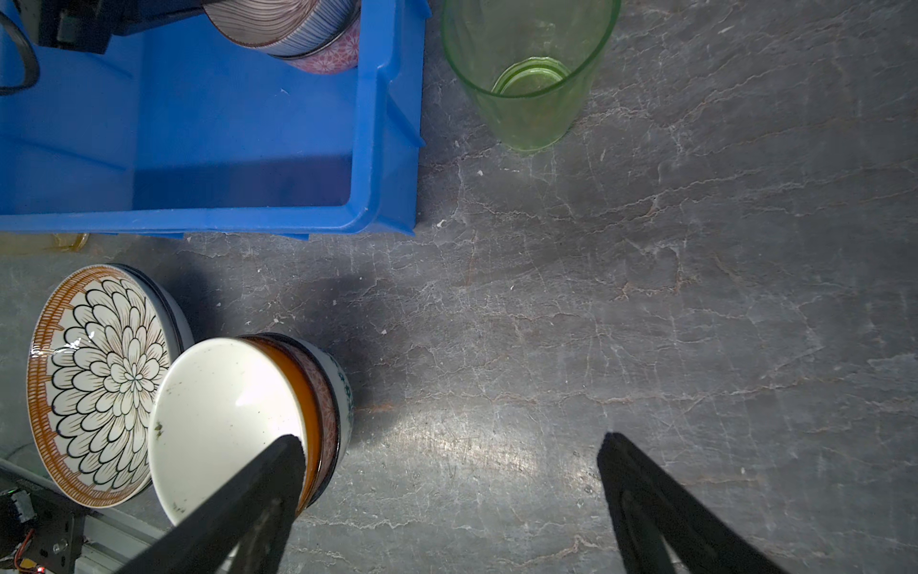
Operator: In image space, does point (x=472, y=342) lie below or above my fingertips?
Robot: above
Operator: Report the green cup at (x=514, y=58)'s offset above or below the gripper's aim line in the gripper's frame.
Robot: up 4.5 inches
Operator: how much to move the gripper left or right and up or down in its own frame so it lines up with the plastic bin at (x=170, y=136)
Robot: left 11.5 inches and up 2.2 inches
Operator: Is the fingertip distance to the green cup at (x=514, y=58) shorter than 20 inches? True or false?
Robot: true
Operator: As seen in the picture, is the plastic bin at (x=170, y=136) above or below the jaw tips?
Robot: above
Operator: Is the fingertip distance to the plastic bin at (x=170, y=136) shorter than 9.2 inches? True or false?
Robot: false
